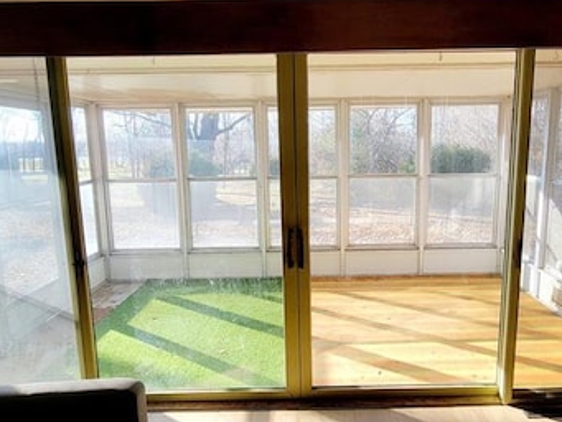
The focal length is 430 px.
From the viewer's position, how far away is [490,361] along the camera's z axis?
114 inches

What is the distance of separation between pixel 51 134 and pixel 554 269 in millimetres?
3609

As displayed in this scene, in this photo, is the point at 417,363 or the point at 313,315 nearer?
the point at 417,363

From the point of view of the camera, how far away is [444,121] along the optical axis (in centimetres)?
458

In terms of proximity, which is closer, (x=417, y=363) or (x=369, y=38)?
(x=369, y=38)

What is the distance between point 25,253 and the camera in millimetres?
2533

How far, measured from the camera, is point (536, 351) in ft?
9.52

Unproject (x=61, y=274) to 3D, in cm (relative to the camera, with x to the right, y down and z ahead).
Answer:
(-123, 36, 253)

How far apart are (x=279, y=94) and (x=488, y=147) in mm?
3277

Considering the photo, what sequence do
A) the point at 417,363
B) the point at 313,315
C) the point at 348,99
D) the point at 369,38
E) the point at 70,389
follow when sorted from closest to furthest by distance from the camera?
the point at 70,389
the point at 369,38
the point at 417,363
the point at 313,315
the point at 348,99

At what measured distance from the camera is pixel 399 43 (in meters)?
2.02

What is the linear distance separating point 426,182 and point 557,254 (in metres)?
1.70

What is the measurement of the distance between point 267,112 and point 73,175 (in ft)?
3.62

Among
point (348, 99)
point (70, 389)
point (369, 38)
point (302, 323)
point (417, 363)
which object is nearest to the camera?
point (70, 389)

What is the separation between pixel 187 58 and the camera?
2.38 m

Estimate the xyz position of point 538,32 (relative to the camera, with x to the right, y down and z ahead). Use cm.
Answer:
(123, -86, 198)

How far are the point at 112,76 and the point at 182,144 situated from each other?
520mm

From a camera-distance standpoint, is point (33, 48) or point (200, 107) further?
point (200, 107)

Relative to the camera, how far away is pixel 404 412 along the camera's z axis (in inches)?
92.9

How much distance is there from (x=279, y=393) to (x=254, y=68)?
1.86 meters

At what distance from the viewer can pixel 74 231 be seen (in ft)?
8.09

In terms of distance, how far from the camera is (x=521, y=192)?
2.19 metres

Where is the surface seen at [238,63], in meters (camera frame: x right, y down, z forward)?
(-0.22, -0.80, 2.36)
